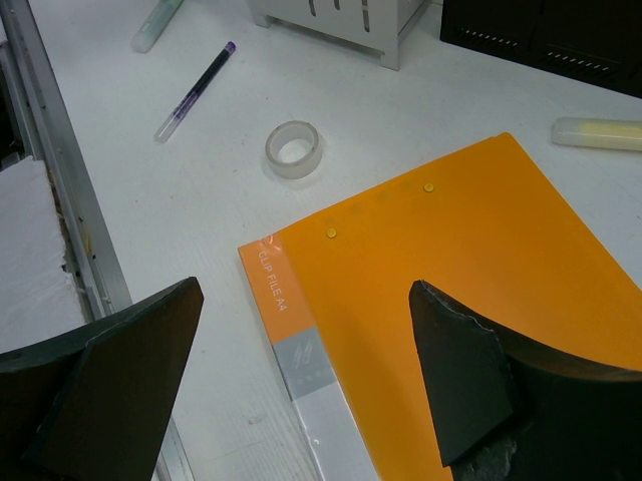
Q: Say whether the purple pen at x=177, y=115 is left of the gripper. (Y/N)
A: Y
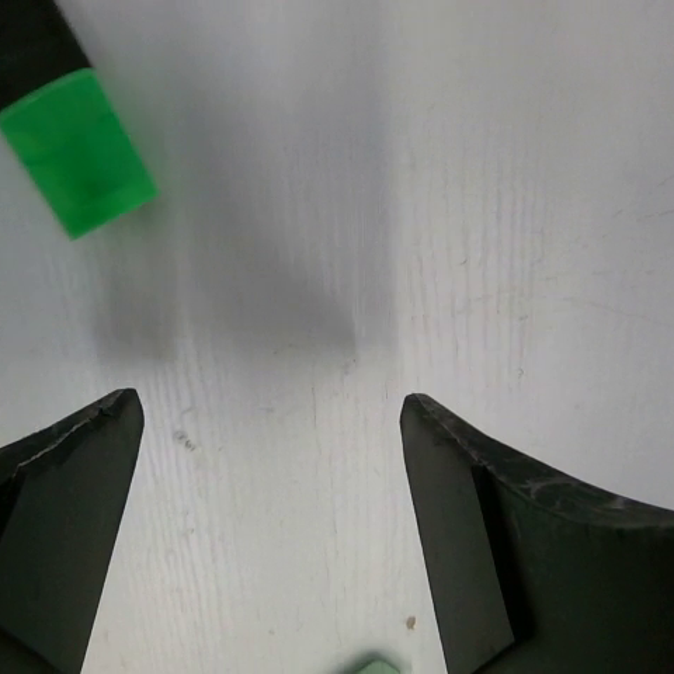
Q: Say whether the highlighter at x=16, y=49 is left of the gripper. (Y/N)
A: Y
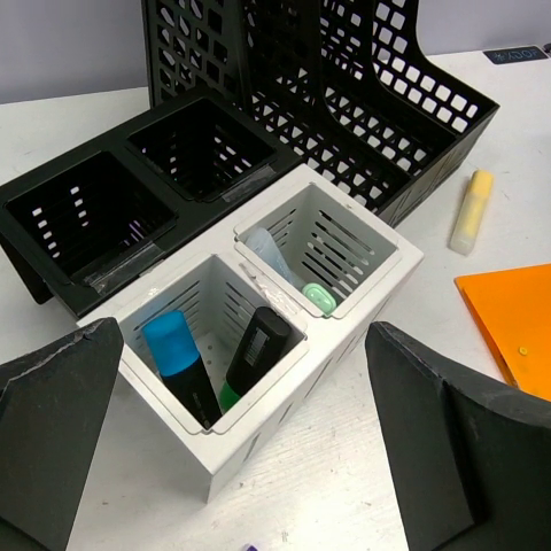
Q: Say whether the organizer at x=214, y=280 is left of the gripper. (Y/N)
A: Y
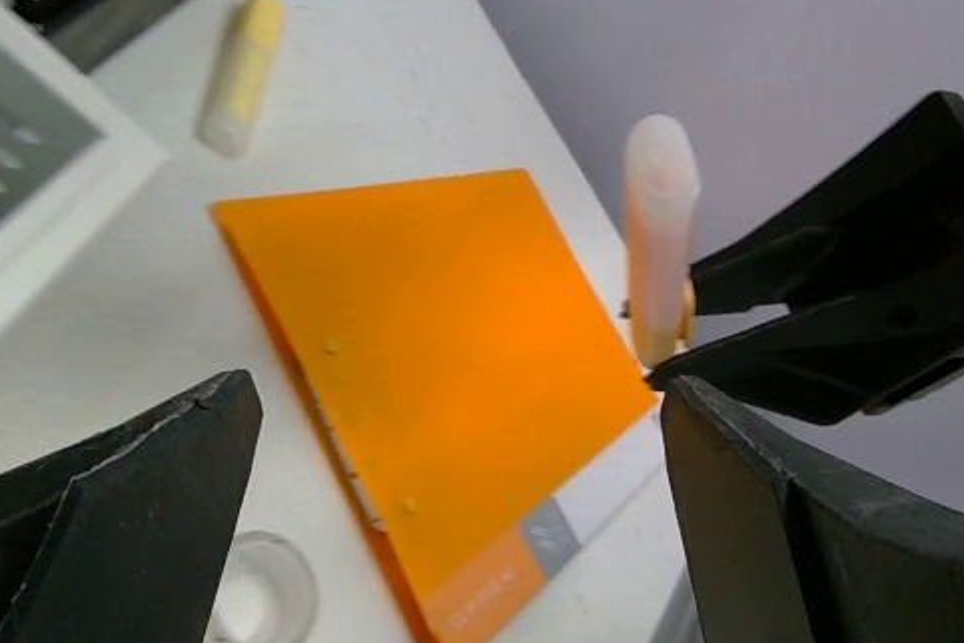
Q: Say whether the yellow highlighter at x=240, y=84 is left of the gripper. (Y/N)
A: Y
